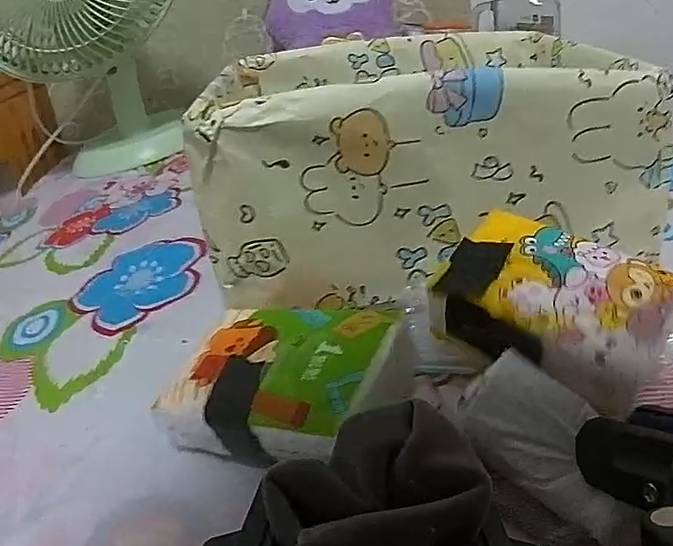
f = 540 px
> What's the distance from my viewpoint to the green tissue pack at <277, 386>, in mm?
Around 152 mm.
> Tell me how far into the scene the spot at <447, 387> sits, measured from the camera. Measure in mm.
The camera is 185 mm from the spot at <447, 387>.
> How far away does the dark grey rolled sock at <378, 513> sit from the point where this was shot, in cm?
It's about 8.7 cm away.
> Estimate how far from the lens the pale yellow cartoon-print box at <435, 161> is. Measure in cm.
The depth is 19.1 cm.
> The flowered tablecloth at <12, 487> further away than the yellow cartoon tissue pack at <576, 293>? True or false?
true
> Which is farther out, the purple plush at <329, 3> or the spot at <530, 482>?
The farther one is the purple plush at <329, 3>.
